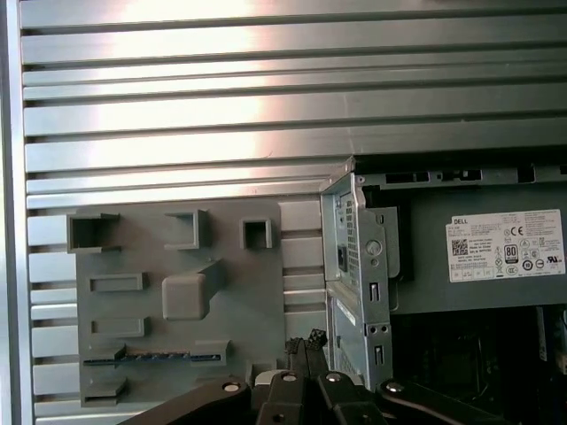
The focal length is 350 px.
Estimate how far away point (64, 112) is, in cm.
38.1
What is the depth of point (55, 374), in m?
0.371
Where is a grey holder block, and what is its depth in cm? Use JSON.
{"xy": [188, 292], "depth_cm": 23.4}
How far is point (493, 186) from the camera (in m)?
0.223
